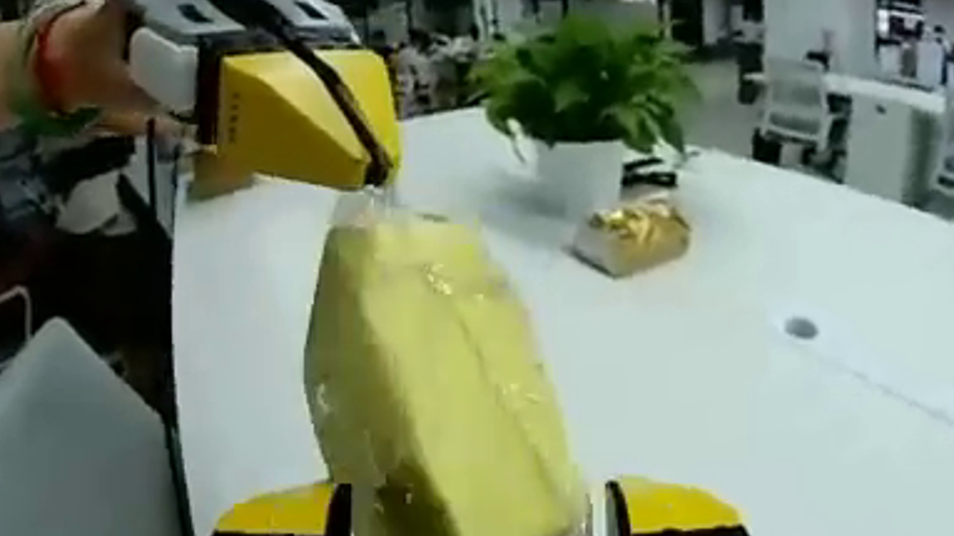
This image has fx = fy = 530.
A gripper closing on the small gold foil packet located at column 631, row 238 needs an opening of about nine centimetres.
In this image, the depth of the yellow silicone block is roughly ten centimetres.
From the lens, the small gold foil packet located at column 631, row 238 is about sixty-five centimetres away.
